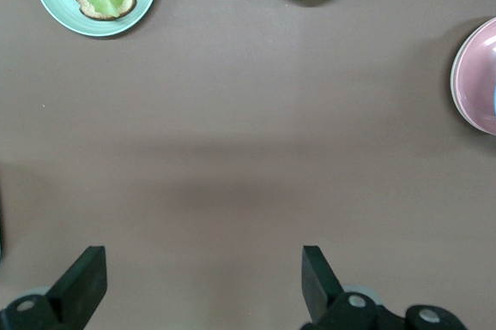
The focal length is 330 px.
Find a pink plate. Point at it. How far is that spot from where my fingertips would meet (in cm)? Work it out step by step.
Where the fingertips would meet: at (204, 253), depth ≈ 16.4 cm
Pink plate: at (474, 79), depth ≈ 53.7 cm
Ahead = object depth - fingertip depth = 53.7 - 16.4 = 37.3 cm
Right of the fingertips ≈ 41.5 cm
Down from the fingertips ≈ -14.2 cm
Distance = sqrt(ahead^2 + right^2 + down^2) = sqrt(37.3^2 + 41.5^2 + (-14.2)^2) = 57.6 cm
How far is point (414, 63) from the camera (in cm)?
54.7
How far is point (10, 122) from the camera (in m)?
0.579
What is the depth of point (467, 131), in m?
0.564
